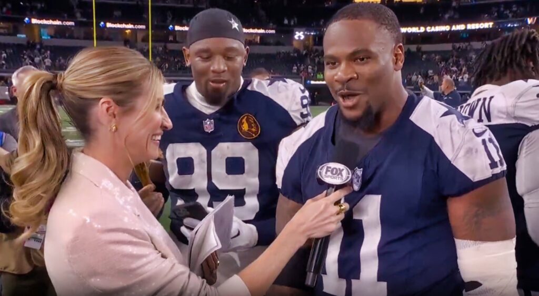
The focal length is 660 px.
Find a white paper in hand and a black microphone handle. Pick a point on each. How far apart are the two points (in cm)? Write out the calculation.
White paper in hand: pixel (210, 234), depth ~ 123.7 cm
Black microphone handle: pixel (318, 254), depth ~ 125.2 cm
Difference across the image ~ 20.7 cm
Depth difference = 125.2 - 123.7 = 1.5 cm
Straight-line distance = sqrt(difference across the image**2 + depth difference**2) = sqrt(20.7**2 + 1.5**2) = 20.8 cm
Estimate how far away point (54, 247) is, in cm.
108.2
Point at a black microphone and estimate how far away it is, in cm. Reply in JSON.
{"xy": [335, 183], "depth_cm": 122.1}
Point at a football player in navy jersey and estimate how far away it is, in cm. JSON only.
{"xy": [229, 135], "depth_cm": 180.5}
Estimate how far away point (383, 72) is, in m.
1.309
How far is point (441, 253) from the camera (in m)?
1.280
